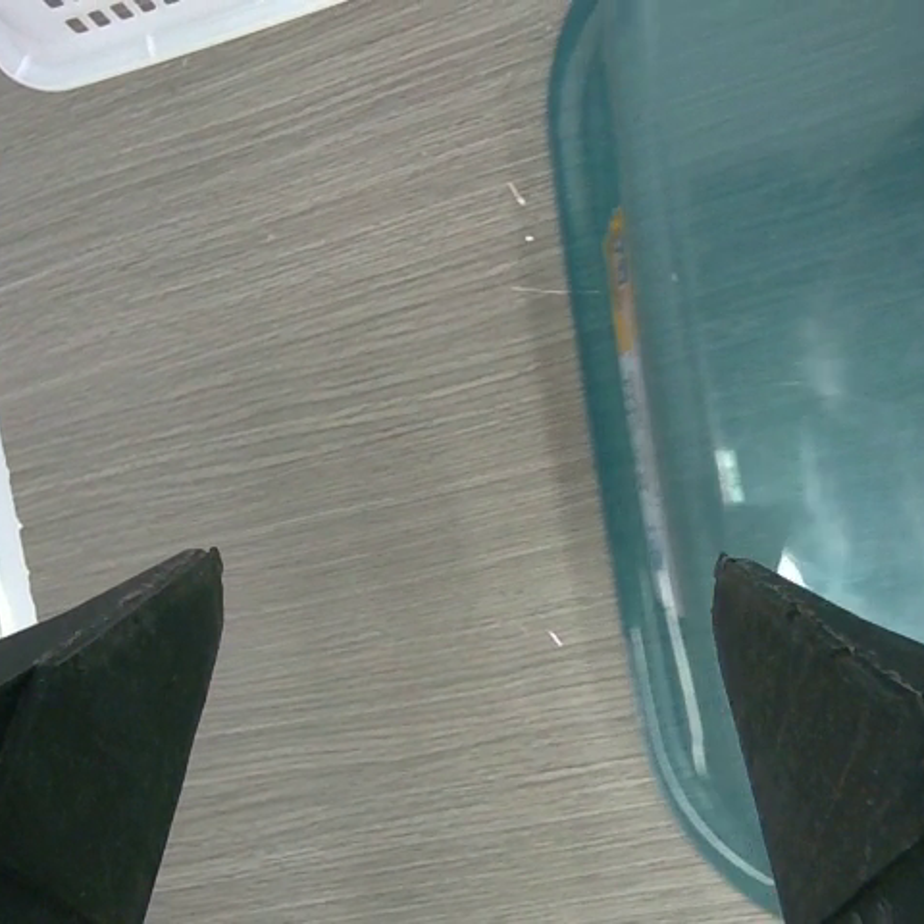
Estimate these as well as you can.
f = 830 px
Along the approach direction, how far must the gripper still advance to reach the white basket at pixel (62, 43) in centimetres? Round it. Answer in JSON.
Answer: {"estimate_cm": 27}
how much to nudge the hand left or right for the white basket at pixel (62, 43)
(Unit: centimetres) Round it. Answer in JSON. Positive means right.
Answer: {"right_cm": -17}
